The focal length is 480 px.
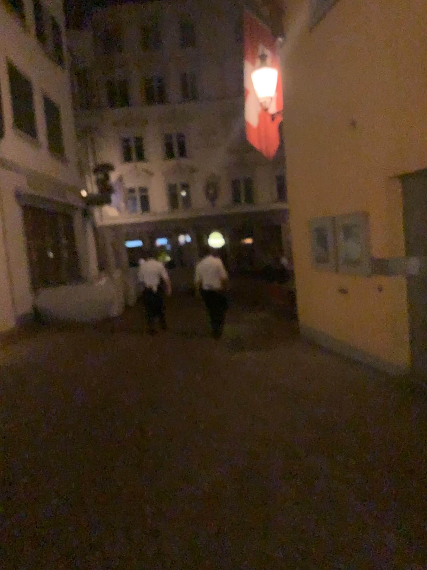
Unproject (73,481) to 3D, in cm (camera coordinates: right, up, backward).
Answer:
(-96, -139, -333)

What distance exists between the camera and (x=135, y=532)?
266cm

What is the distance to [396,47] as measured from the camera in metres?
4.35

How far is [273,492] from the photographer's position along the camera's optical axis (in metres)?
2.97

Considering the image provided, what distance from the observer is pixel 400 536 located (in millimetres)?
2445

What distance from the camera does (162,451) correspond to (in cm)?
370

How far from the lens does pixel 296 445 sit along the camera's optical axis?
3639 millimetres

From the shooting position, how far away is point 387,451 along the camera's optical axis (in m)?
3.37

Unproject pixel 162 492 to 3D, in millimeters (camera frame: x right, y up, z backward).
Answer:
(-320, -1358, -3078)

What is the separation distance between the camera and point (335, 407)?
4.38 meters

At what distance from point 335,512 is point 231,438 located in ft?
4.24

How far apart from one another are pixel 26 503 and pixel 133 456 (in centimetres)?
82

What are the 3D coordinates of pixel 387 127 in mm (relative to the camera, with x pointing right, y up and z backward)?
(1663, 1446, -4602)

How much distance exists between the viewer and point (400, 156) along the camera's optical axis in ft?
14.7
